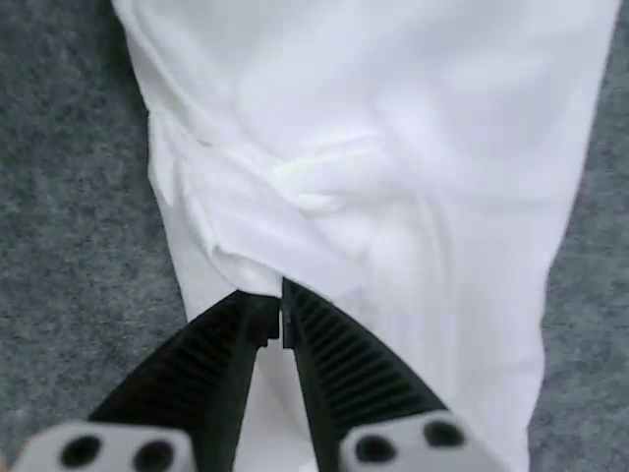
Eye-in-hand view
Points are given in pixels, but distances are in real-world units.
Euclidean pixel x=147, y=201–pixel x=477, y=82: 10.5 centimetres
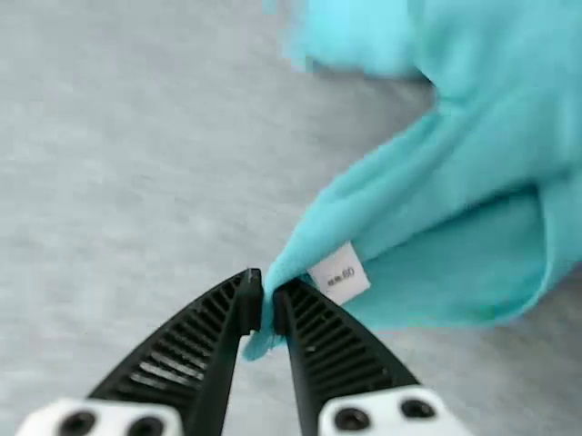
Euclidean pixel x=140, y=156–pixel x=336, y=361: 21.9 centimetres
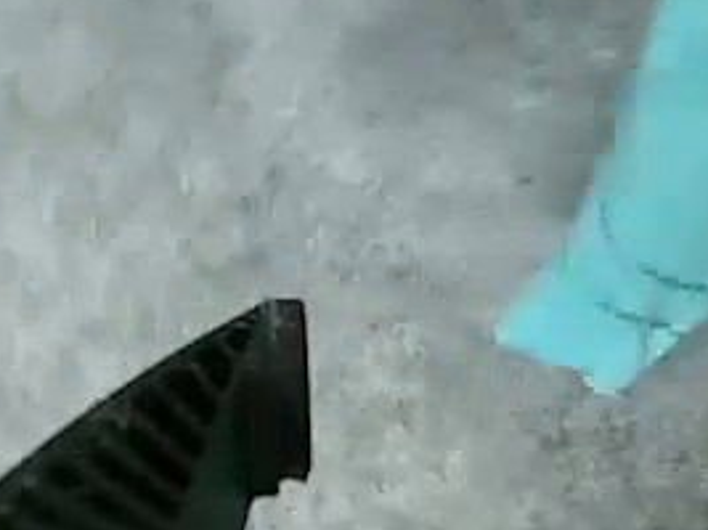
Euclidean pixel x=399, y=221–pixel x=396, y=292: 1.0 centimetres
